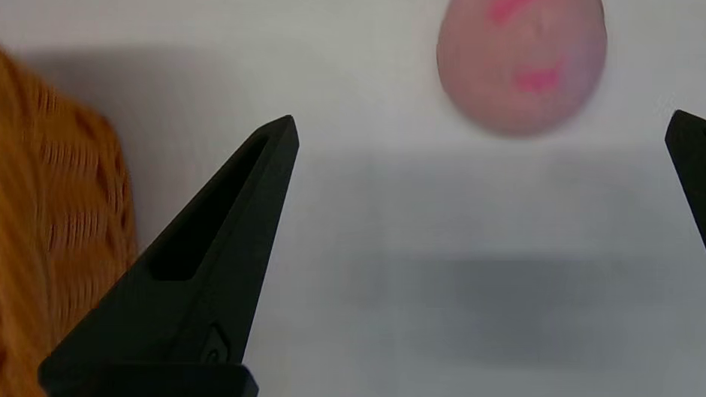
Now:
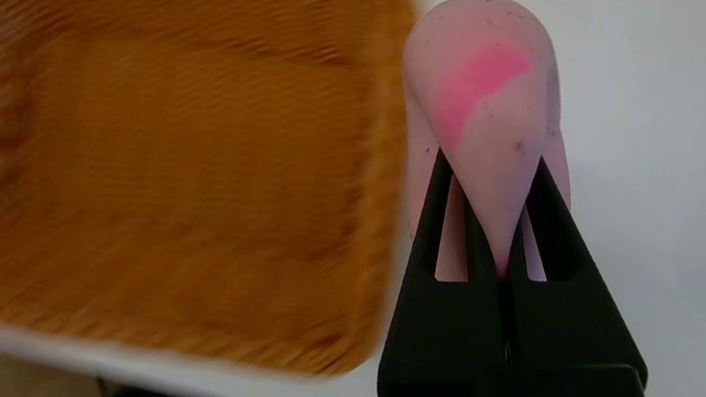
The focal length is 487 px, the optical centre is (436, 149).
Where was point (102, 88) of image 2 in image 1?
out of view
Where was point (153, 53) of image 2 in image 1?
out of view
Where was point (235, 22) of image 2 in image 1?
out of view
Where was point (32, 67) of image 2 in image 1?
out of view
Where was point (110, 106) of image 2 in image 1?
out of view
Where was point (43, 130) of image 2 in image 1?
out of view
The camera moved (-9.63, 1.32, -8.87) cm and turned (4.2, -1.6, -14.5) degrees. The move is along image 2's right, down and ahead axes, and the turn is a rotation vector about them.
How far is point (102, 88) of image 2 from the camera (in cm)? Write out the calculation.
Match in image 1: out of view, so can't triangulate
Estimated depth ≈ 32.0 cm
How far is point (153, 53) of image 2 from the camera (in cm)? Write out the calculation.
Match in image 1: out of view, so can't triangulate
Estimated depth ≈ 31.9 cm
